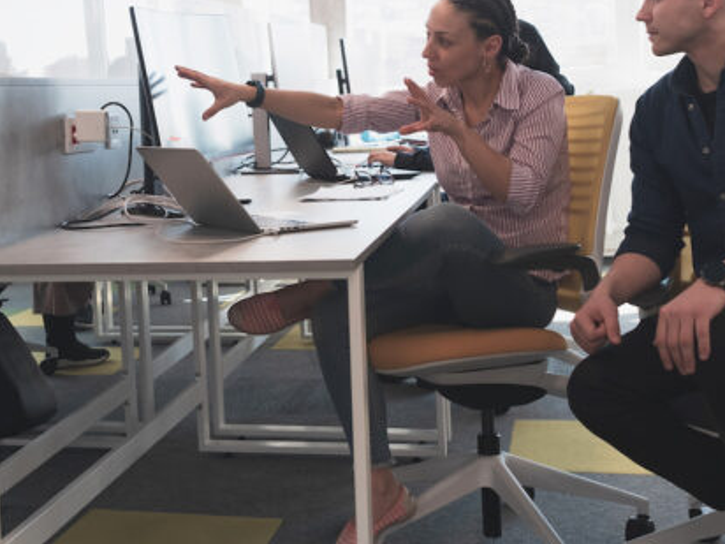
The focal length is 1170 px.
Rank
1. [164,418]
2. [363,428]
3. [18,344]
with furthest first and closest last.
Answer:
[164,418]
[18,344]
[363,428]

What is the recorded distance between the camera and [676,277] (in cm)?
260

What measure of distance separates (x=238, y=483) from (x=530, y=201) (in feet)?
3.30

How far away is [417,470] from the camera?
249 cm

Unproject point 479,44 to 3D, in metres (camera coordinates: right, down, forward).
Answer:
(0.25, -0.50, 2.60)

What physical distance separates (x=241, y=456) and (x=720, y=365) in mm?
1576

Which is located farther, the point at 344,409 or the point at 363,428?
the point at 344,409

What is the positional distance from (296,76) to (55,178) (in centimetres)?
218

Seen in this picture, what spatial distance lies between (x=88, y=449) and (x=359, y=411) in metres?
1.55

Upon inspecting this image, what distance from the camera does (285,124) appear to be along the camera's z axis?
3.40 m

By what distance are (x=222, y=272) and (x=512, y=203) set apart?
996 millimetres

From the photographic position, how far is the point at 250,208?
8.16ft

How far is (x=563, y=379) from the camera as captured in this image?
2.29m

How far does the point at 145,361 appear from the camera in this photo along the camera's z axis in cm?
319

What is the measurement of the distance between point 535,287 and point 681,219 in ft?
0.95

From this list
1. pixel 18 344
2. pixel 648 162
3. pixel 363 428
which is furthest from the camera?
pixel 18 344

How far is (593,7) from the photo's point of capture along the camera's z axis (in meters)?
6.78

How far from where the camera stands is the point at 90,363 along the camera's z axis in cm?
419

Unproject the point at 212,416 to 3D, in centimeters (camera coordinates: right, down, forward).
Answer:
(-41, 39, 323)

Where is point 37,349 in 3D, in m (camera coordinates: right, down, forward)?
(-1.23, 0.30, 4.36)

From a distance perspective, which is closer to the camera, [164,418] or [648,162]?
[648,162]

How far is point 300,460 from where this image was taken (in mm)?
3102

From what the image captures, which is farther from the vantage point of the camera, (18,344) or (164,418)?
(164,418)
